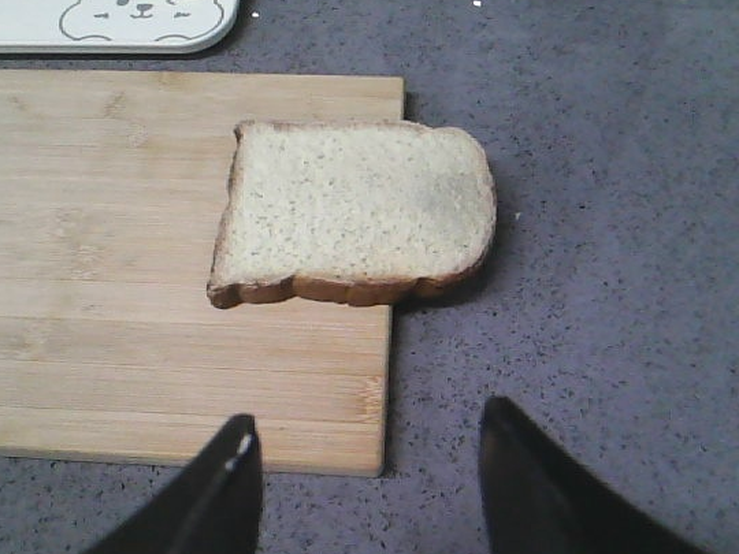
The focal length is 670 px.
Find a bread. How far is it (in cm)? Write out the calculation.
Location: (361, 214)
Endpoints: (223, 214), (494, 214)
Apparent span = 494 − 223 = 271 px
Actual span ≈ 13.5 cm
Depth = focal length × actual span / apparent span = 670 × 13.5 / 271 = 33.4 cm
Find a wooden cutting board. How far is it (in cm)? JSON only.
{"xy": [82, 346], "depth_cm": 32.2}
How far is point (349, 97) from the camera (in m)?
0.401
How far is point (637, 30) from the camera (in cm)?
44.3
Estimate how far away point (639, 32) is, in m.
0.442
